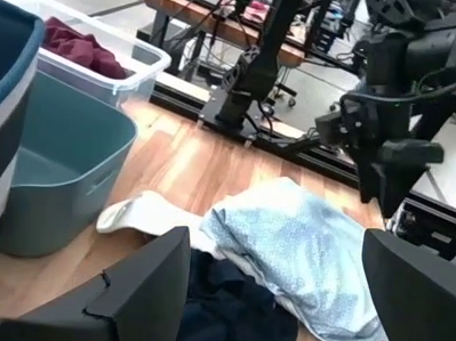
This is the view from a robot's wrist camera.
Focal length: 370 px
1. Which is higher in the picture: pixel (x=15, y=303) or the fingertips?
the fingertips
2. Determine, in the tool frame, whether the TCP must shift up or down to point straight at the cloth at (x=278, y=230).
down
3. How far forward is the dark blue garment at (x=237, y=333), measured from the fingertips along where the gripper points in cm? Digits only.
23.8
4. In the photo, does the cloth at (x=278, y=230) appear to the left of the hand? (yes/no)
no
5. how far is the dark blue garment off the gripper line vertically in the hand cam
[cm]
24.6 down
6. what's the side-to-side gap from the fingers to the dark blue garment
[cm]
1.6 left
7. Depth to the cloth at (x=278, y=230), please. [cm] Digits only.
50.9
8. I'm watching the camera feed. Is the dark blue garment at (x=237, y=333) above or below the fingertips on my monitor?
below
